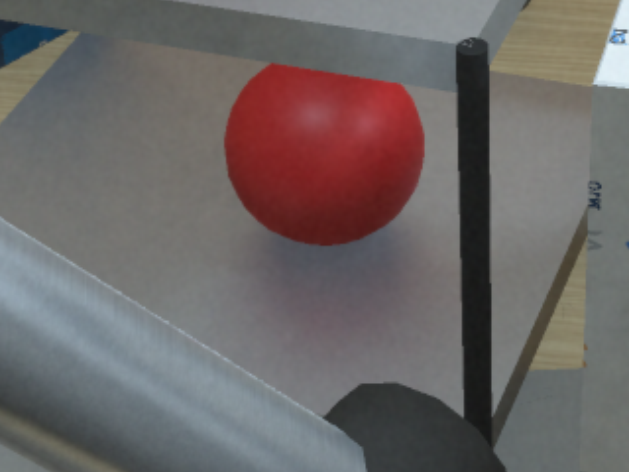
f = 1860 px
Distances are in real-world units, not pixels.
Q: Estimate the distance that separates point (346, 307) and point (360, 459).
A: Approx. 17.1 cm.
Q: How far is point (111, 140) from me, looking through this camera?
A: Approx. 74.4 cm.
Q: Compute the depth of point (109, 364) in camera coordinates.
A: Approx. 44.0 cm.
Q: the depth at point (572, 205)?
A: Approx. 69.1 cm.
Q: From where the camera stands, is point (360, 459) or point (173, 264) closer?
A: Point (360, 459).
